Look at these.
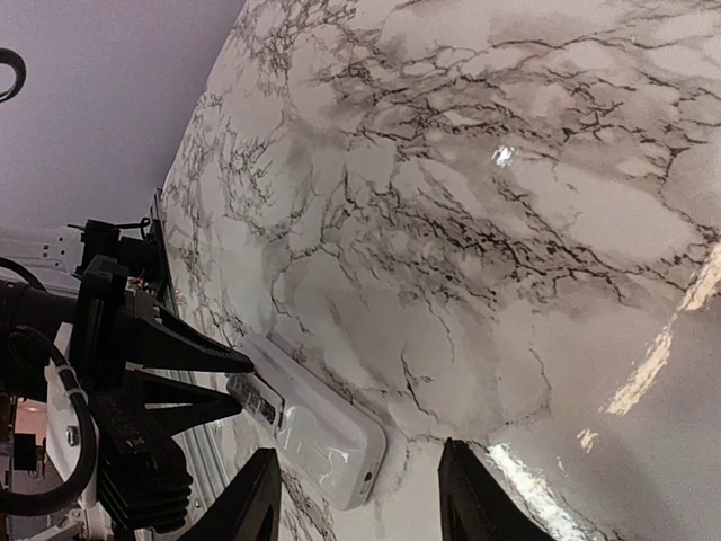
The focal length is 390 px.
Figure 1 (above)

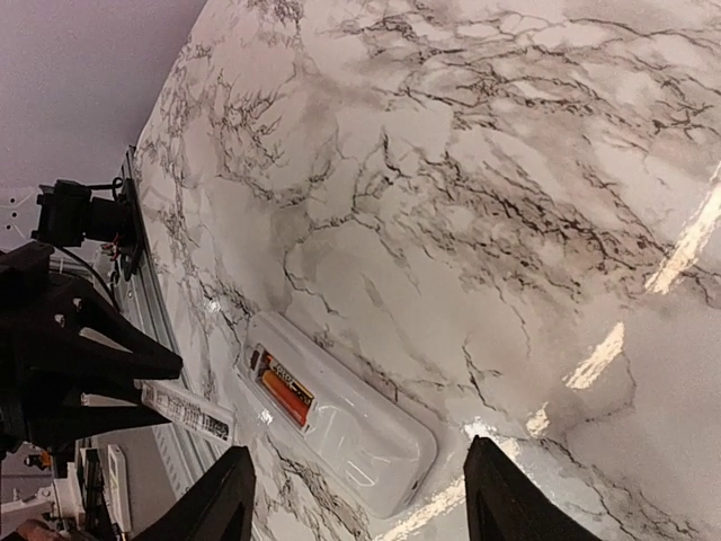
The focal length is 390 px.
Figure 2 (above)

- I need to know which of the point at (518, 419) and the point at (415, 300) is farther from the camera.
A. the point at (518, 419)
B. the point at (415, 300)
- B
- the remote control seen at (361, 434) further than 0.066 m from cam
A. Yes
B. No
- A
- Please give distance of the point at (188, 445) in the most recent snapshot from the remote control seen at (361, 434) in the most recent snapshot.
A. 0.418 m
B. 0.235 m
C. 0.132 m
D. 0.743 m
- B
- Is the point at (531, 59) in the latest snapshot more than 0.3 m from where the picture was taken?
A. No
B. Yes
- A
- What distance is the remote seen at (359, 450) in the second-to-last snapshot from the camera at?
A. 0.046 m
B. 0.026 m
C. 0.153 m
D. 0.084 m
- C
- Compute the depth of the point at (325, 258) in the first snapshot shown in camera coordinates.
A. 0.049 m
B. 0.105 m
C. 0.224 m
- C
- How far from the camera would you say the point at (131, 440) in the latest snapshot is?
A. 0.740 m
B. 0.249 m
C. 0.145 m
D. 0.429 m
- D
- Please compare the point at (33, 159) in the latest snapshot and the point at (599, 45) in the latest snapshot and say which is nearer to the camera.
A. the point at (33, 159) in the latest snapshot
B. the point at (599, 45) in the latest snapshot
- B
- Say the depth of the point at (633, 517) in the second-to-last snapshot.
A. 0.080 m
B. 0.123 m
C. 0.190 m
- A
